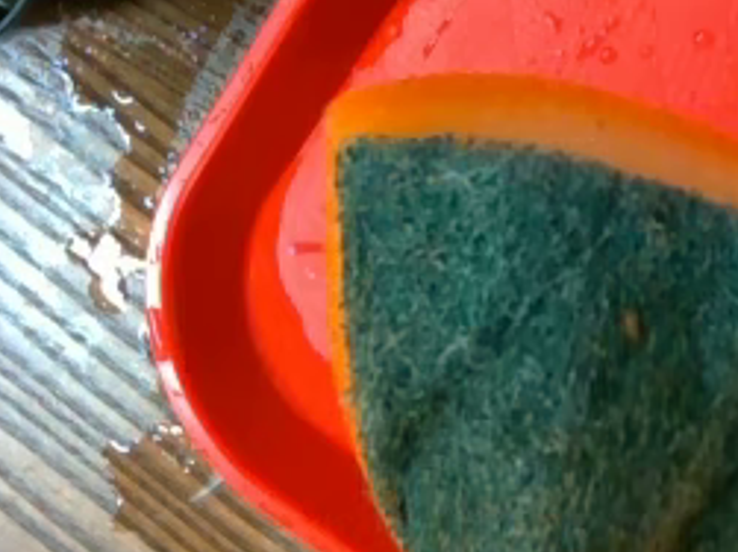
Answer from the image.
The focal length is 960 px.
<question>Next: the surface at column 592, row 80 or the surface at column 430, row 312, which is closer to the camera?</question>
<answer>The surface at column 430, row 312</answer>
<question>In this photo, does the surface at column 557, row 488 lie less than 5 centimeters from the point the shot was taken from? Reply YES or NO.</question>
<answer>NO</answer>
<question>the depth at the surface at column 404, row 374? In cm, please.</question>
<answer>7.2 centimeters</answer>
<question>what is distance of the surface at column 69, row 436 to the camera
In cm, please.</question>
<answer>22.1 centimeters</answer>
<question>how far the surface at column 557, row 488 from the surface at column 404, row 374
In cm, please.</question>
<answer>1.4 centimeters</answer>
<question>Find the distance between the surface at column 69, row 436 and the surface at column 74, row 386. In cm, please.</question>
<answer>1.2 centimeters</answer>
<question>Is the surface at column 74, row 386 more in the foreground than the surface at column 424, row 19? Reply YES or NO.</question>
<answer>NO</answer>
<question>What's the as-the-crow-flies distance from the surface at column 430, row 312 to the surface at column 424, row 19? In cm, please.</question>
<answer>11.3 centimeters</answer>
